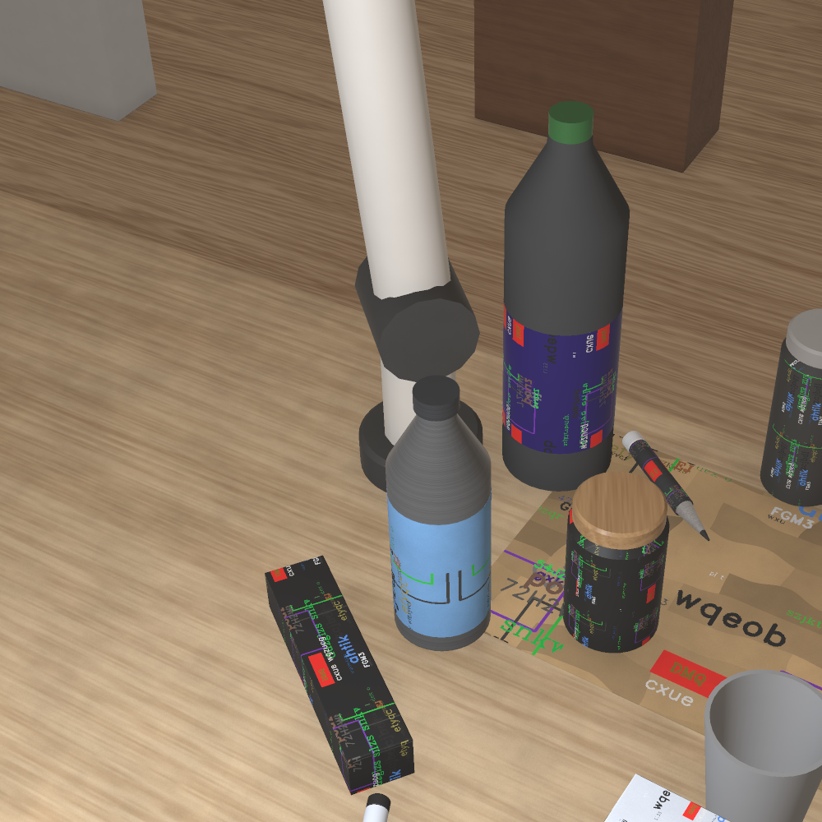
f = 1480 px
### Tell me how far into the scene point (381, 514) sits, measured from the camera. (Unit: centimetres) No need to be exact. Tell me briefly.
115 cm or so.

### For the marker seen at (662, 480) and point (126, 102), whose distance to the camera is larger? Tell me briefly.
Point (126, 102) is further.

### How far into the scene is the jar seen at (615, 561), counting from the camera? (Unit: centimetres) No need to be exact. Tell me briefly.
I'd say 97 cm.

### I want to know how far the bottle seen at (440, 523) is from the camera. (Unit: centimetres) No need to be exact. Tell me briefly.
It's about 96 cm away.

### Point (527, 247) vs point (780, 680): is the first one nearer the camera? Write 1 for yes and 0 for no.
0

### Length of the straight line joining the marker seen at (662, 480) and point (697, 731)? (Unit: centimetres) No need to be exact. Tell me briefly.
~23 cm

### Estimate depth: point (697, 731). (Unit: centimetres) No need to be exact. Tell me briefly.
It's 99 cm away.

### Taking depth into account, what's the distance between point (780, 680) and the jar seen at (615, 561)? (Unit: centimetres) No need to be exact. Tell me briefly.
Best guess: 14 cm.

